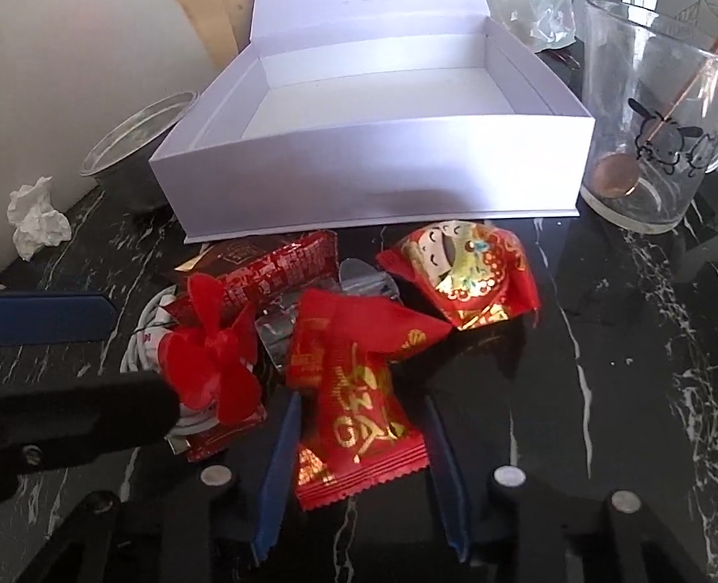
what depth is the small red fan at (x=212, y=358) at around 12.5 cm
Depth estimate for the white box at (x=376, y=129), please. around 16.5 cm
From where the camera sits, does the spot at (x=479, y=487) lie nearer than the spot at (x=493, y=169)? Yes or no? yes
I want to know how far the spoon at (x=616, y=176) is from the camera. around 16.3 cm
